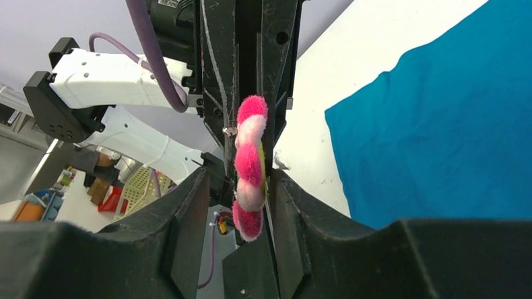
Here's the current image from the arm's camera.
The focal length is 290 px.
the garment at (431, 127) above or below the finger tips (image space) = above
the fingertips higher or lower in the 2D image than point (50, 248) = higher
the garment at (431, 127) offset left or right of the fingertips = 25.1 cm to the right
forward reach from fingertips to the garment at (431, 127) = 17.2 cm
